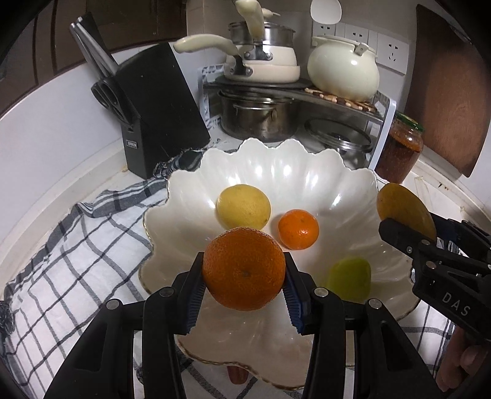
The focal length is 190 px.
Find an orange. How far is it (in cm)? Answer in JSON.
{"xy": [244, 269], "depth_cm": 8.9}
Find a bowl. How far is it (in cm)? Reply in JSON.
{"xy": [276, 172], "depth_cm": 26.8}
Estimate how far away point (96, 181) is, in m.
0.30
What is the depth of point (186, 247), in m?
0.19
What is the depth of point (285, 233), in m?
0.20
